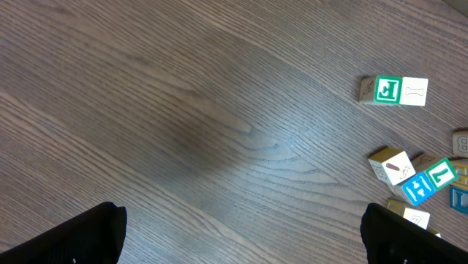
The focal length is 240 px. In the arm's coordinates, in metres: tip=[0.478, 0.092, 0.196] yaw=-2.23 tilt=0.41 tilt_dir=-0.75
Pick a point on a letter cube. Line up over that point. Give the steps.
Letter cube: at (390, 162)
Going straight down, the gripper lands at: (227, 152)
Offset right in the picture ~ 0.187 m
Offset up in the picture ~ -0.006 m
Picture right, in the arm's axes = (cos(yaw), sin(yaw)) = (cos(-2.23), sin(-2.23)) = (-0.612, -0.790)
Picture up, in the arm's axes = (-sin(yaw), cos(yaw)) = (0.790, -0.612)
Move = offset right * picture right + offset up * picture up = 0.187 * (-0.612, -0.790) + (-0.006) * (0.790, -0.612) = (-0.119, -0.144) m
Goal = tip + move = (0.478, 0.092) + (-0.119, -0.144) = (0.359, -0.052) m
Distance to move = sqrt((-0.119)**2 + (-0.144)**2) = 0.187 m
Already lined up (within 0.02 m)? 0.187 >= 0.02, so no
